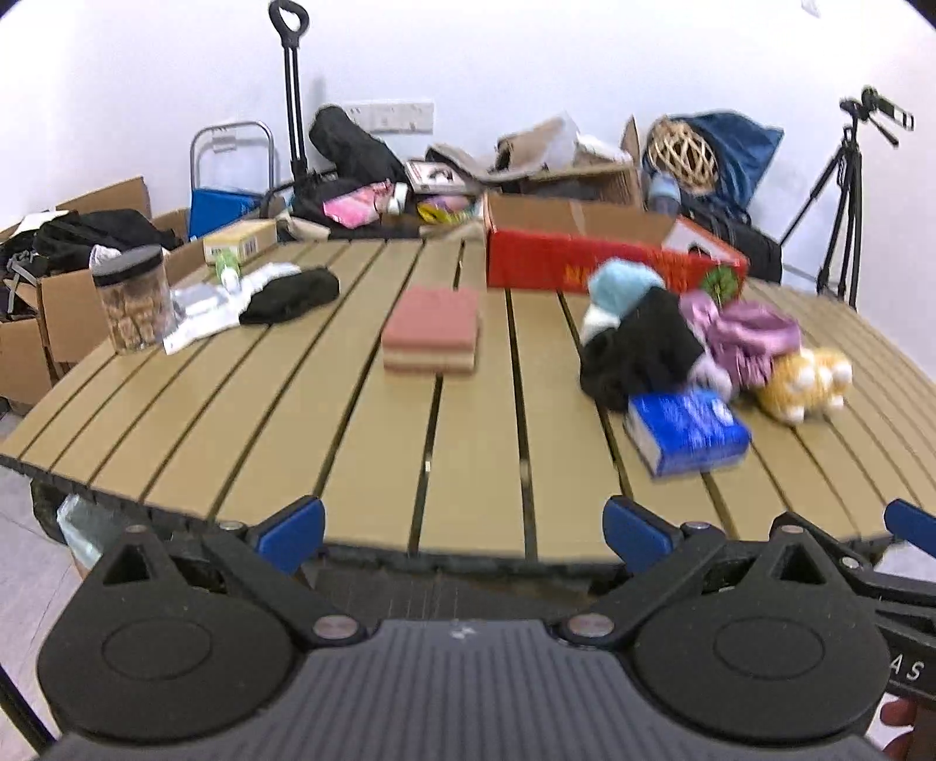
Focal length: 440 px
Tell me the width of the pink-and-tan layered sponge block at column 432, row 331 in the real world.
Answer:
7.3 centimeters
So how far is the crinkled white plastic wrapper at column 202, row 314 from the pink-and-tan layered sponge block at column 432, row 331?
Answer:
29.0 centimeters
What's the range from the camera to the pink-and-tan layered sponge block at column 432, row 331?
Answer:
32.8 centimeters
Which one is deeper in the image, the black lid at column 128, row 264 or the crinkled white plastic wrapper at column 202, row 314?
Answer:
the crinkled white plastic wrapper
